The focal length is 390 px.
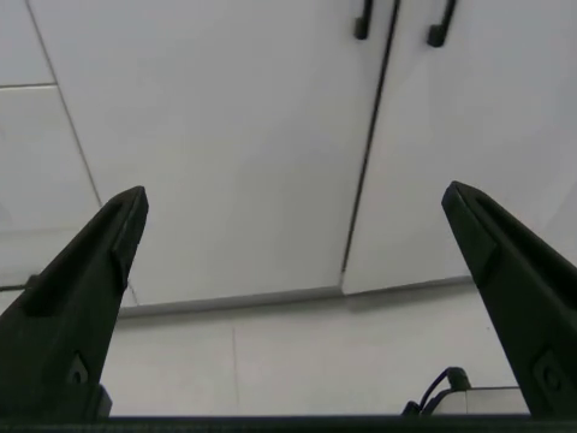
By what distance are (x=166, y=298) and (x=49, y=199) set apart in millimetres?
260

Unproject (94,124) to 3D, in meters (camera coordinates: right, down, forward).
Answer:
(-0.241, -0.114, 0.477)

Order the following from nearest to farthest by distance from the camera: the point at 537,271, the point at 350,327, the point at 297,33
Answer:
the point at 537,271 < the point at 297,33 < the point at 350,327

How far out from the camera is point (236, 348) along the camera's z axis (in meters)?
0.769

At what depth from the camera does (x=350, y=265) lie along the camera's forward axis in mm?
706

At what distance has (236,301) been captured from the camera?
32.22 inches

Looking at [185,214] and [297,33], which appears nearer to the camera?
[297,33]

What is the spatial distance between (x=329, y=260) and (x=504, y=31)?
408mm

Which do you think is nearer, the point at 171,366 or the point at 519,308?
the point at 519,308

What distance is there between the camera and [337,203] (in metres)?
0.610

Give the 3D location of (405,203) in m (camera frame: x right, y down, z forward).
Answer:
(0.182, -0.019, 0.625)

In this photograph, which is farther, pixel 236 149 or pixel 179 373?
pixel 179 373

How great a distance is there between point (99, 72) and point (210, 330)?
1.755 ft

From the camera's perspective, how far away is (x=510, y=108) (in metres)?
0.542

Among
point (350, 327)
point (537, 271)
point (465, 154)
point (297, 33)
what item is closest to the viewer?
point (537, 271)

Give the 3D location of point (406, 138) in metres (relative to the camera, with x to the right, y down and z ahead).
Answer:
(0.157, -0.103, 0.533)

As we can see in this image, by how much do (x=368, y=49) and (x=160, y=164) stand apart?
29.6 cm

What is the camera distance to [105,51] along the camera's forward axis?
0.425m

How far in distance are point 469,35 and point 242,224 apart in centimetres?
38.5

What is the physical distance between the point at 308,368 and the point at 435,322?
29.4cm

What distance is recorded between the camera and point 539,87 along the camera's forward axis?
0.530 meters

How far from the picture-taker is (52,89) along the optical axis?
44.5 cm

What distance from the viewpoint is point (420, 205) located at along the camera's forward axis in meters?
0.628
